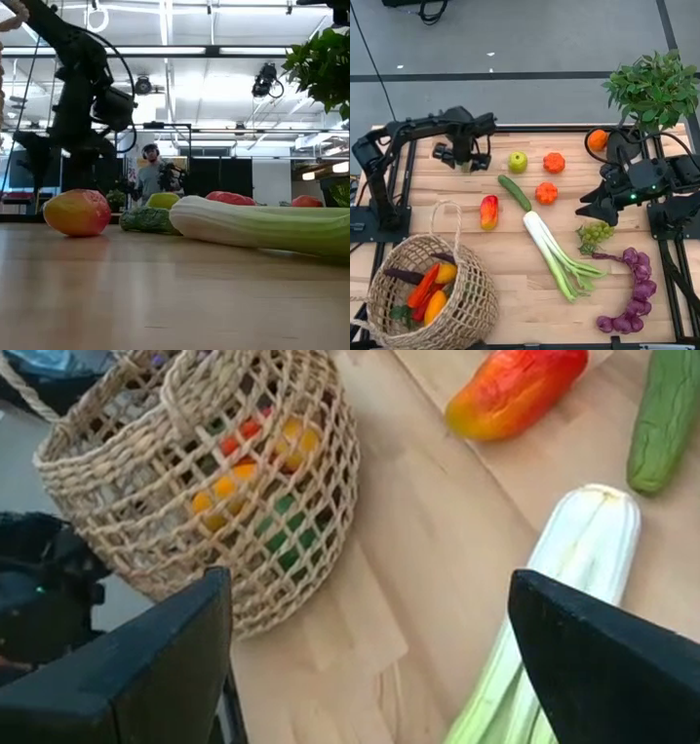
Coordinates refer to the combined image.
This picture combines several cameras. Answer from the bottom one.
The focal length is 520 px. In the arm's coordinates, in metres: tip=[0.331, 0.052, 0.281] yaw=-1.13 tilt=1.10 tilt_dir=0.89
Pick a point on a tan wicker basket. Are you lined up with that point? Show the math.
Tan wicker basket: at (198, 462)
Spot straight below the gripper: (673, 741)
Offset right in the picture ≈ -0.242 m
Offset up in the picture ≈ 0.207 m
Picture right, in the arm's axes = (cos(yaw), sin(yaw)) = (cos(-1.13), sin(-1.13)) = (0.427, -0.904)
Picture up, in the arm's axes = (-sin(yaw), cos(yaw)) = (0.904, 0.427)
Move = offset right * picture right + offset up * picture up = -0.242 * (0.427, -0.904) + 0.207 * (0.904, 0.427) = (0.084, 0.307) m
New position = tip + move = (0.331, 0.052) + (0.084, 0.307) = (0.415, 0.359) m
Distance to move = sqrt(0.084^2 + 0.307^2) = 0.318 m
Lined up (within 0.02 m)? 0.318 >= 0.02, so no
